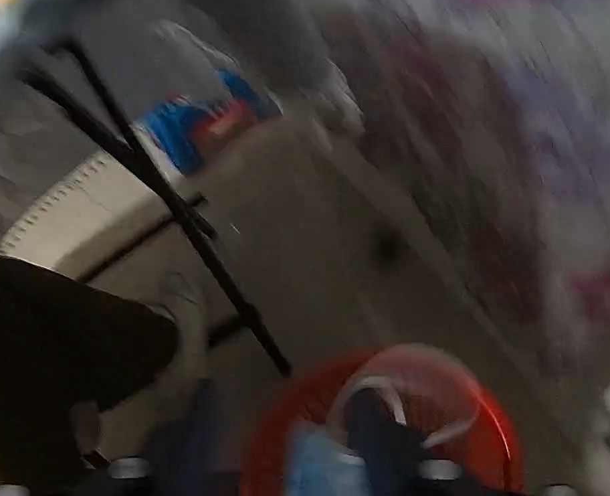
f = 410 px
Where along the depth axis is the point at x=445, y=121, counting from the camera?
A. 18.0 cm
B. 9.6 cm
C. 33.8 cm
C
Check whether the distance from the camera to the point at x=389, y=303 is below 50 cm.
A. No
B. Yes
A
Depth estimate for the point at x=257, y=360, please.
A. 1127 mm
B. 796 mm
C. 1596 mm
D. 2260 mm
B
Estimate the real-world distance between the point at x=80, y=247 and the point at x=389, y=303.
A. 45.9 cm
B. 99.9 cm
B
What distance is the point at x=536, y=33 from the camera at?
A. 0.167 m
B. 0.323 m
A
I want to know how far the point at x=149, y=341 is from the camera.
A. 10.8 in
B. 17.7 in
B
